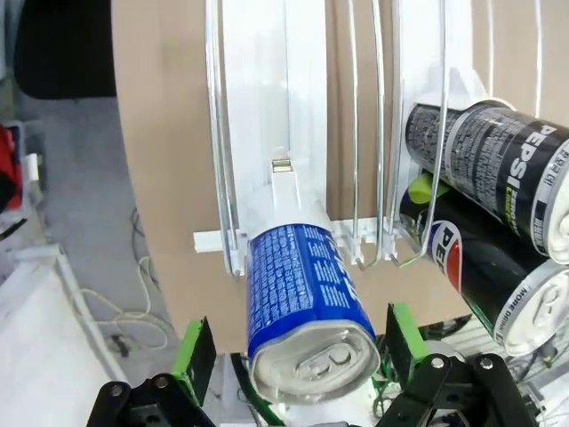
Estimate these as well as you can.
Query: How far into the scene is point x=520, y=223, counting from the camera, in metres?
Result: 0.110m
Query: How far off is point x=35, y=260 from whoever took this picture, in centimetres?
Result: 118.4cm
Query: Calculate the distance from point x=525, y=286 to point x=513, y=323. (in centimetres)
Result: 1.8cm
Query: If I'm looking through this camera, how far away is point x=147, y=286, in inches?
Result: 51.2in
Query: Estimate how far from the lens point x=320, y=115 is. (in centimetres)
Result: 20.9cm
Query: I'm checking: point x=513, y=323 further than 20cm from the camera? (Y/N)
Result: N
